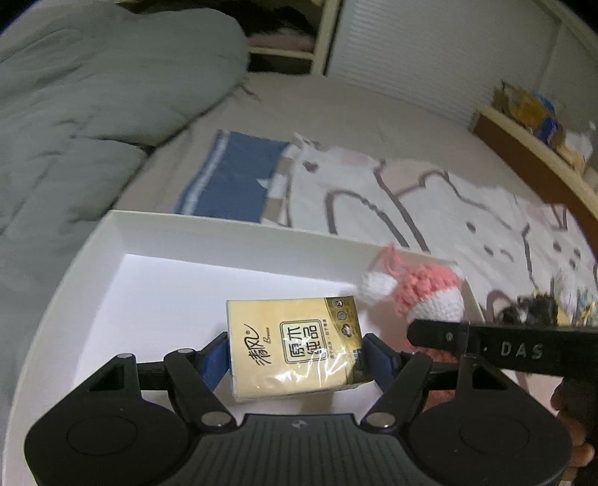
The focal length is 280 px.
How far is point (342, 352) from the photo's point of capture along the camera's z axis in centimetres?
13.6

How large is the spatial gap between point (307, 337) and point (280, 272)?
104 millimetres

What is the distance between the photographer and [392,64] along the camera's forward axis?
74.1cm

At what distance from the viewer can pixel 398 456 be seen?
0.154ft

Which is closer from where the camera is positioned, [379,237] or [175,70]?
[379,237]

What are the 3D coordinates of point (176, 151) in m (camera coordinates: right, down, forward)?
(-0.186, -0.184, 0.365)

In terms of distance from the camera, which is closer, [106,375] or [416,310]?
[106,375]

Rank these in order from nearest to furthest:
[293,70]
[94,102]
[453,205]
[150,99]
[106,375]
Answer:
[106,375] → [94,102] → [150,99] → [453,205] → [293,70]

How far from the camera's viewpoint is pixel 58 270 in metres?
0.17

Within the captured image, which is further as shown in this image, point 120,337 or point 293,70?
point 293,70

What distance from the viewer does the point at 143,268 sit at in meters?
0.21

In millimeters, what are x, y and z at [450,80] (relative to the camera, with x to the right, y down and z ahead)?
(565, -723, 743)

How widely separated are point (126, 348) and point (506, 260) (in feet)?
1.49

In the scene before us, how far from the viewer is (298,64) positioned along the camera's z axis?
0.76 metres

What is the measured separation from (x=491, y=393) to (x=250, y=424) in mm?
67

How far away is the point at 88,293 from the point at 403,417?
0.21m

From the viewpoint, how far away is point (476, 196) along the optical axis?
42.2 centimetres

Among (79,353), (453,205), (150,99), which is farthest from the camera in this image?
(453,205)

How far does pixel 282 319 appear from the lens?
13.8 cm

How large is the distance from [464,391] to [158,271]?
227 millimetres

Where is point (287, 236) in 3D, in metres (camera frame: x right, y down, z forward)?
(-0.009, -0.028, 0.210)

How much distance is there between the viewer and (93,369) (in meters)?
0.15

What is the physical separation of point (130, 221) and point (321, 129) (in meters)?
0.41
